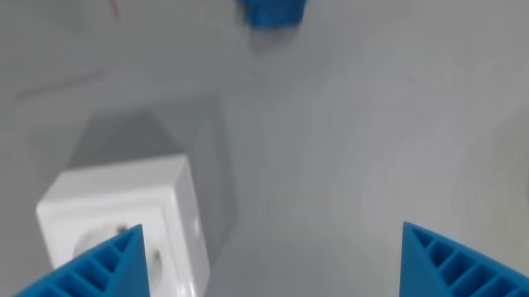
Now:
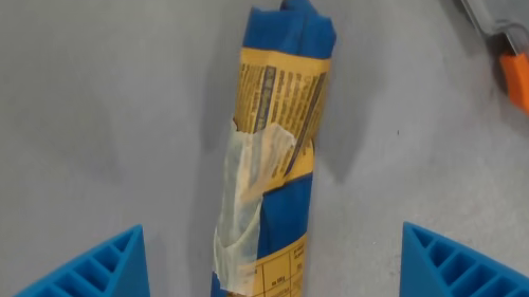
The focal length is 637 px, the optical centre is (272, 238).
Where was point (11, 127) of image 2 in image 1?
out of view
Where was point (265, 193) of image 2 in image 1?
out of view
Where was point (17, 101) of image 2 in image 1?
out of view
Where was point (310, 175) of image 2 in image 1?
out of view
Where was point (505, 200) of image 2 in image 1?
out of view
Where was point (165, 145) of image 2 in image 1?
out of view
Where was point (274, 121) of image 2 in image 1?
out of view
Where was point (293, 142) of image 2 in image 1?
out of view
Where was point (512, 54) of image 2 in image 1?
out of view
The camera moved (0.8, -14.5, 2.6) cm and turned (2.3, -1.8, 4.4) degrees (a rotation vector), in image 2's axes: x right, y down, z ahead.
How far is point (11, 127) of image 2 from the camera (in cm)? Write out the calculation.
In image 1: out of view, so can't triangulate
Depth by eye ≈ 22.7 cm
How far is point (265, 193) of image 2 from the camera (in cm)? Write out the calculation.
In image 1: out of view, so can't triangulate
Depth by eye ≈ 20.8 cm
